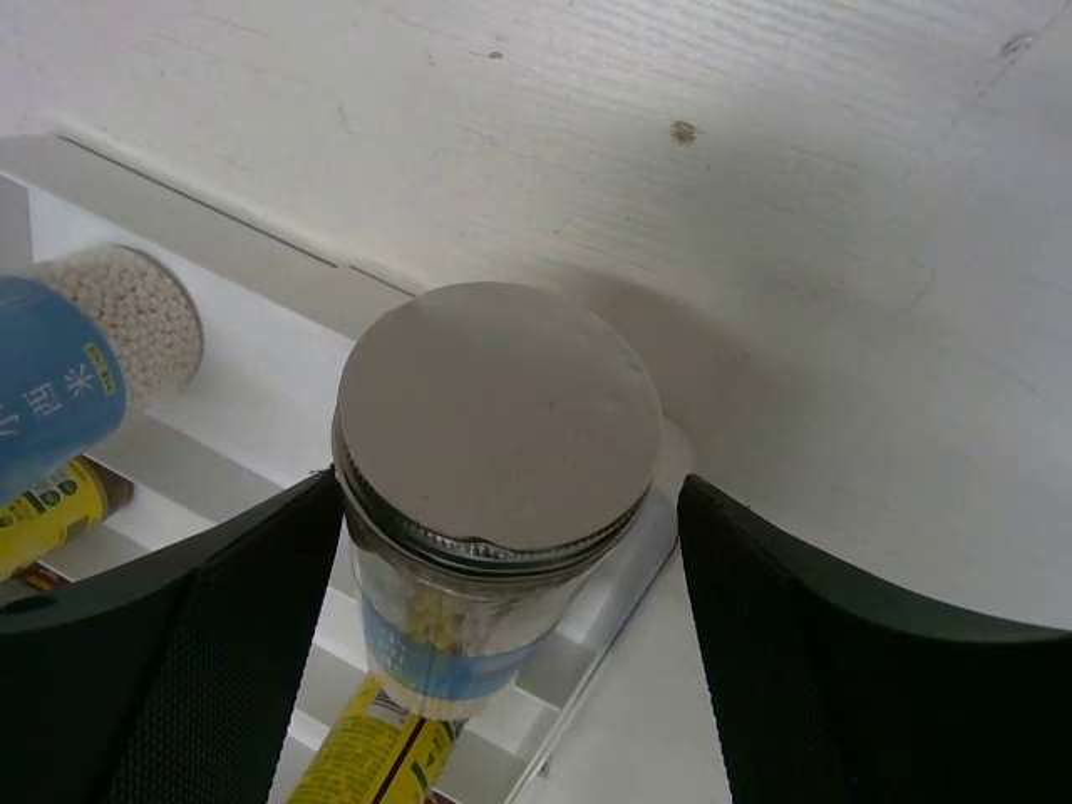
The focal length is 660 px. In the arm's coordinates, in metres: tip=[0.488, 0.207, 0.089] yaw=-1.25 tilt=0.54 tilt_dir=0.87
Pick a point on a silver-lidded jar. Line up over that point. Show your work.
Silver-lidded jar: pixel (496, 431)
Going straight down, the gripper lands at: (508, 484)
Gap right in the image ≈ 0.009 m
Gap up in the image ≈ 0.029 m
Image right, in the arm's axes = (cos(yaw), sin(yaw)) = (cos(-1.25), sin(-1.25)) = (0.315, -0.949)
Image up, in the arm's axes = (-sin(yaw), cos(yaw)) = (0.949, 0.315)
Move = gap right × image right + gap up × image up = 0.009 × (0.315, -0.949) + 0.029 × (0.949, 0.315) = (0.030, 0.001) m
Target = tip + move = (0.488, 0.207) + (0.030, 0.001) = (0.518, 0.208) m
Distance to move = √(0.030² + 0.001²) = 0.030 m
Lined up already (within 0.02 m)? 0.030 ≥ 0.02, so no
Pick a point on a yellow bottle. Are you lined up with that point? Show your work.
Yellow bottle: pixel (381, 754)
Going straight down, the gripper lands at: (508, 484)
Gap right in the image ≈ -0.048 m
Gap up in the image ≈ -0.115 m
Image right, in the arm's axes = (cos(yaw), sin(yaw)) = (cos(-1.25), sin(-1.25)) = (0.315, -0.949)
Image up, in the arm's axes = (-sin(yaw), cos(yaw)) = (0.949, 0.315)
Move = gap right × image right + gap up × image up = -0.048 × (0.315, -0.949) + (-0.115) × (0.949, 0.315) = (-0.124, 0.009) m
Target = tip + move = (0.488, 0.207) + (-0.124, 0.009) = (0.364, 0.216) m
Distance to move = √((-0.124)² + 0.009²) = 0.124 m
Lined up (within 0.02 m)? 0.124 ≥ 0.02, so no
